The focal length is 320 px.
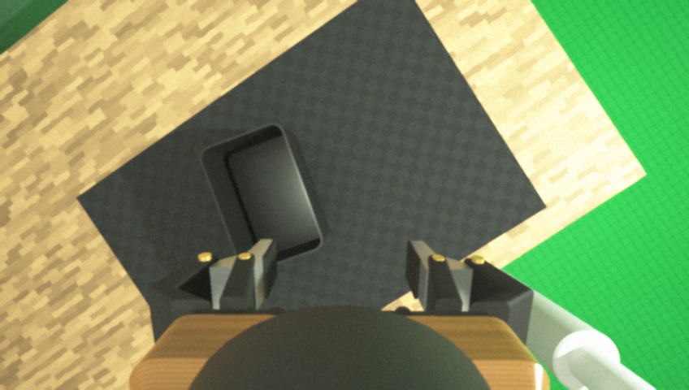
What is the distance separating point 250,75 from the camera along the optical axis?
458mm

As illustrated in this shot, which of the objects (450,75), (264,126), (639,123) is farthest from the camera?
(639,123)

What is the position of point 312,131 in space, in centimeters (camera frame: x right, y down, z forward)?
(-4.6, -9.2, 45.8)

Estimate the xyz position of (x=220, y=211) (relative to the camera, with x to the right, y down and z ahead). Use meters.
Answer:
(-0.151, 0.020, 0.387)

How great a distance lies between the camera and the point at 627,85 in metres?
1.022

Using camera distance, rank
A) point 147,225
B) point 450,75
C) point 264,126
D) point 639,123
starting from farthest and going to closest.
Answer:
point 639,123 > point 147,225 > point 450,75 > point 264,126

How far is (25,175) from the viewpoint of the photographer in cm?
48.2

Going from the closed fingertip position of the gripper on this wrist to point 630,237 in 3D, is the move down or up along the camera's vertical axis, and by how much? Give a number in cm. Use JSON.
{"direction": "down", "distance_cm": 11.1}

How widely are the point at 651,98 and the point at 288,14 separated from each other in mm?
1211

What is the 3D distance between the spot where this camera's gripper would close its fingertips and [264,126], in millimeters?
273

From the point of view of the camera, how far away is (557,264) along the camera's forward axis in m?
1.064

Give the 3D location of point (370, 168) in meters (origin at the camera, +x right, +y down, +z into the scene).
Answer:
(0.038, -0.038, 0.457)

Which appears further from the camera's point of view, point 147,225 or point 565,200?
point 147,225

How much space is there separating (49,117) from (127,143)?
0.127 m

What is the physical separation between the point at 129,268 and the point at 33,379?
24.3 centimetres

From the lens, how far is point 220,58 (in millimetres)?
459

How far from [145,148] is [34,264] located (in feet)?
0.838

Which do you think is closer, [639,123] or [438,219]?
[438,219]

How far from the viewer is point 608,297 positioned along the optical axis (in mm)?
1063

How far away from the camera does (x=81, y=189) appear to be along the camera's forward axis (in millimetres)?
479

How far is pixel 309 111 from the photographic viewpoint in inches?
17.97

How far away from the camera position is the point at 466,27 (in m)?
0.440

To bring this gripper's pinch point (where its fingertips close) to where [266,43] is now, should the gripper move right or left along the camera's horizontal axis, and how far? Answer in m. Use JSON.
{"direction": "left", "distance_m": 0.110}

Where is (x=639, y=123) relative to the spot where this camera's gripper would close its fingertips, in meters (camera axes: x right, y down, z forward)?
(0.956, -0.263, 0.879)

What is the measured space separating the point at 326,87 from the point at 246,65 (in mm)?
120

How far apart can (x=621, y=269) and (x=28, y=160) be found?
1.545 metres
